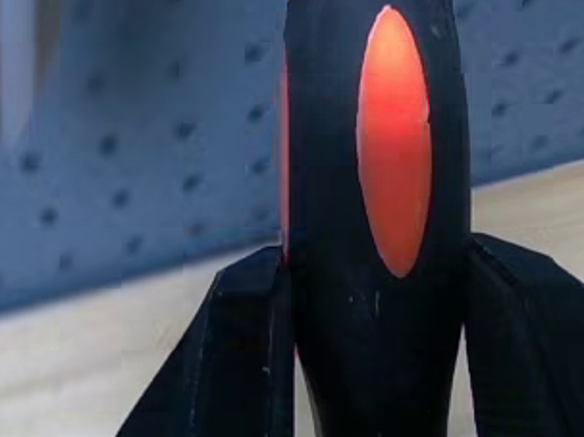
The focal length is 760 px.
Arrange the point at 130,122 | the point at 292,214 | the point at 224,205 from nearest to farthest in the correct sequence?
the point at 292,214
the point at 130,122
the point at 224,205

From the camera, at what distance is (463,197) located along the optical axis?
9.5cm

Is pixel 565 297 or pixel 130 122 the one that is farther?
pixel 130 122

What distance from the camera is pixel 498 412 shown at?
0.083 metres

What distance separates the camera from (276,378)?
0.072 metres

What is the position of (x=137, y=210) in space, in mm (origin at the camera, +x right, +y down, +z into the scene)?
(-55, -3, 272)

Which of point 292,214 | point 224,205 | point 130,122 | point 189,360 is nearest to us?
point 189,360

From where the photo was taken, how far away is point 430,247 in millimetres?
91

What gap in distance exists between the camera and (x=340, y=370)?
0.092 m

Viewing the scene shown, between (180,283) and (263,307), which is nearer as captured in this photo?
(263,307)

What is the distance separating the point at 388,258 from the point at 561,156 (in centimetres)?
26.3

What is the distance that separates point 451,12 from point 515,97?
21.3 centimetres

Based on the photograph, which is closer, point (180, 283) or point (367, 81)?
point (367, 81)

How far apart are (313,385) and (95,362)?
17.6 cm

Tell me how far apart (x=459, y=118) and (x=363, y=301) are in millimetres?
26

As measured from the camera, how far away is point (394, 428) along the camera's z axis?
0.302ft

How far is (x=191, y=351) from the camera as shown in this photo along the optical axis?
2.99 inches

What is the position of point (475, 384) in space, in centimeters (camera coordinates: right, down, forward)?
(2.2, 2.0, 9.2)

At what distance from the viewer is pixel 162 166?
0.259 metres

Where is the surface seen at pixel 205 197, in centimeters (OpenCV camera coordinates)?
(-3.2, -0.8, 27.7)

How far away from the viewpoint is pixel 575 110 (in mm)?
316
